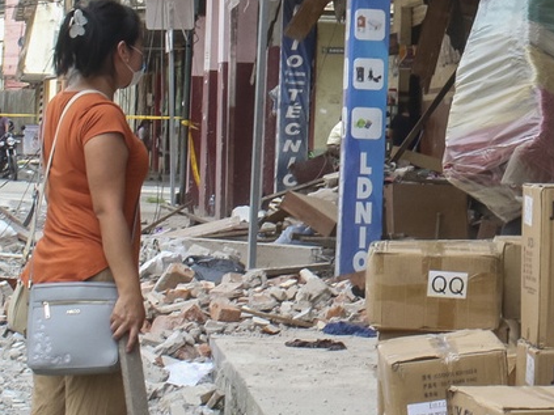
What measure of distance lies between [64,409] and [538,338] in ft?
4.45

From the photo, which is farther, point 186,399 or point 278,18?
point 278,18

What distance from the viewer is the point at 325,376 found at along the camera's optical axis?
19.1ft

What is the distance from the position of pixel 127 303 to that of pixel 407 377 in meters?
0.81

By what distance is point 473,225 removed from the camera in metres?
9.16

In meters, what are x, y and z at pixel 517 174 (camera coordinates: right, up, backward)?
(1.01, 0.14, -5.26)

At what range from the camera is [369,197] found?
28.1 ft

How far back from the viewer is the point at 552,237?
346 centimetres

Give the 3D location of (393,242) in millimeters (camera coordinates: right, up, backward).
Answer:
(417, -127, -4435)

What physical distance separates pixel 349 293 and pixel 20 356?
220cm

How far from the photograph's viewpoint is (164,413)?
5896 millimetres

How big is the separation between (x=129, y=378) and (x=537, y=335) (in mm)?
1161

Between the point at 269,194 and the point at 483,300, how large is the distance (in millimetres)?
9365

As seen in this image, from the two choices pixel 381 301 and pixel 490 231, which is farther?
pixel 490 231

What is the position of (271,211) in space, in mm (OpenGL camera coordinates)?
(-51, -37, -11581)

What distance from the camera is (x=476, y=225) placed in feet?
30.0

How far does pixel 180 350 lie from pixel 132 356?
3724 mm

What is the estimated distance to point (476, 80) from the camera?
5528 mm

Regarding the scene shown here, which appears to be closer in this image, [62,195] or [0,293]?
[62,195]

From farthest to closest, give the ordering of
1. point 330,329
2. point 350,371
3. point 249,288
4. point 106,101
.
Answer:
1. point 249,288
2. point 330,329
3. point 350,371
4. point 106,101

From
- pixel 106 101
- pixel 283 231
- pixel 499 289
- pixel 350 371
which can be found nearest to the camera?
pixel 106 101

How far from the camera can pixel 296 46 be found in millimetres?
12778

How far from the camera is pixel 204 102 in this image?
57.5 feet
